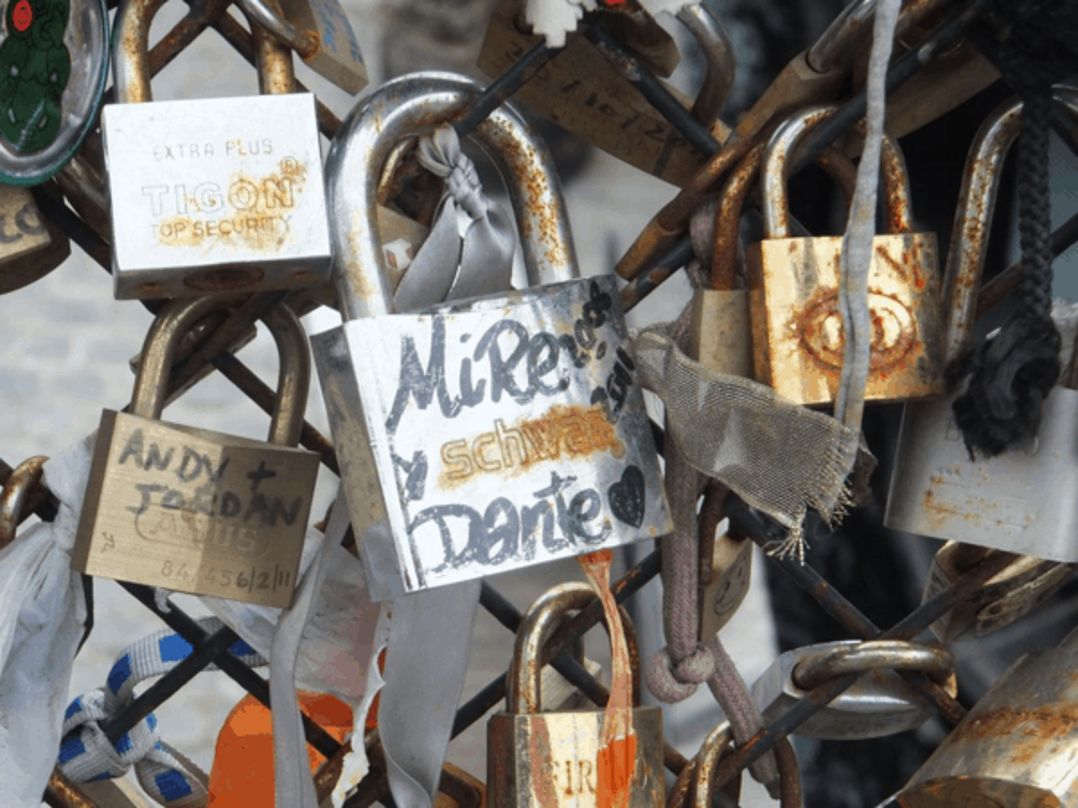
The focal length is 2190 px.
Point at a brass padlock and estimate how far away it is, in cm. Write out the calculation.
Pixel: (202, 483)
Opposite edges: (169, 588), (273, 307)
Size in pixels = √((273 − 169)² + (588 − 307)²) = 300 px
Actual size ≈ 5.6 cm
Distance = focal length × actual size / size in pixels = 2190 × 5.6 / 300 = 40.9 cm
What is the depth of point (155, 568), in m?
0.406
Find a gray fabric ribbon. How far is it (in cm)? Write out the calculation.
Pixel: (444, 239)
Opposite edges: (455, 131), (457, 298)
Size in pixels = √((457 − 455)² + (298 − 131)²) = 167 px
Actual size ≈ 3.0 cm
Distance = focal length × actual size / size in pixels = 2190 × 3.0 / 167 = 39.3 cm
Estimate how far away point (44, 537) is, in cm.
42.5
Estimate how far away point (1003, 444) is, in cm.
38.2
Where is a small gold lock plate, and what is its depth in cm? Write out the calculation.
Pixel: (820, 320)
Opposite edges: (753, 309), (938, 327)
Size in pixels = √((938 − 753)² + (327 − 309)²) = 186 px
Actual size ≈ 3.2 cm
Distance = focal length × actual size / size in pixels = 2190 × 3.2 / 186 = 37.7 cm
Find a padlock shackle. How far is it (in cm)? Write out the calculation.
Pixel: (980, 219)
Opposite edges: (944, 356), (1016, 97)
Size in pixels = √((1016 − 944)² + (356 − 97)²) = 269 px
Actual size ≈ 4.9 cm
Distance = focal length × actual size / size in pixels = 2190 × 4.9 / 269 = 39.9 cm
